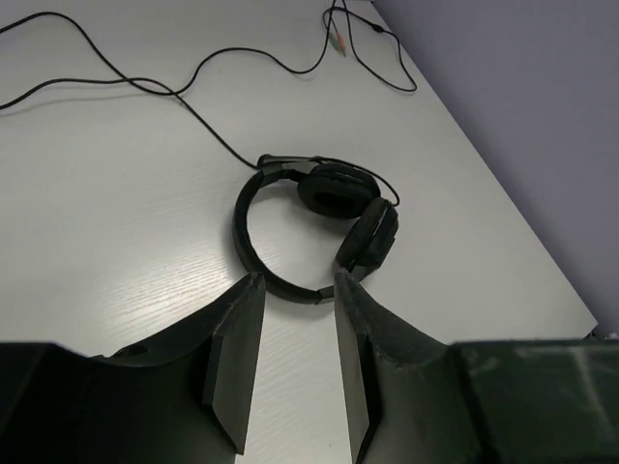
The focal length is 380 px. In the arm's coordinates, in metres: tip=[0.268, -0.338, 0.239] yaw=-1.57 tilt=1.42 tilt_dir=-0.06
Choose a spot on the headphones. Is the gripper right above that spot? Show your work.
Headphones: at (336, 188)
Where the gripper would land: (210, 375)
Error right in the image ≈ 0.103 m
Error up in the image ≈ 0.191 m
Image right, in the arm's axes = (cos(yaw), sin(yaw)) = (cos(-1.57), sin(-1.57)) = (0.001, -1.000)
Image up, in the arm's axes = (-sin(yaw), cos(yaw)) = (1.000, 0.001)
Move = error right * image right + error up * image up = 0.103 * (0.001, -1.000) + 0.191 * (1.000, 0.001) = (0.191, -0.103) m
New position = tip + move = (0.268, -0.338) + (0.191, -0.103) = (0.459, -0.441) m
Length of the move = sqrt(0.191^2 + (-0.103)^2) = 0.217 m
Lined up (within 0.02 m)? 0.217 >= 0.02, so no
